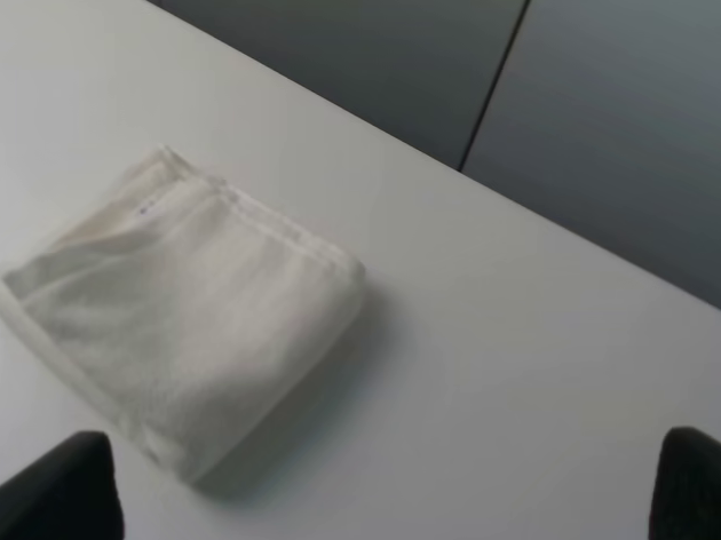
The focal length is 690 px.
Operator: Which has the larger depth value, the spot at <111, 158> or the spot at <437, 462>?
Robot: the spot at <111, 158>
Operator: Depth reading at the spot at <544, 36>?
Robot: 543 millimeters
Operator: Could you figure out which of the spot at <702, 271> and the spot at <102, 458> is farther away?
Robot: the spot at <702, 271>
Operator: The spot at <544, 36> to the spot at <702, 271>, how far?
Robot: 273 millimeters
Operator: Please compute the straight-line distance between the spot at <437, 462> and the spot at <102, 458>.
Robot: 360 millimeters
Operator: Can you tell how far the spot at <71, 133> is from the camera?
Robot: 532 millimeters
Operator: depth from camera for the spot at <255, 101>
Robot: 564 millimeters
Operator: What is the direct line distance between the spot at <71, 133> and the spot at <255, 101>?
Robot: 143 millimeters
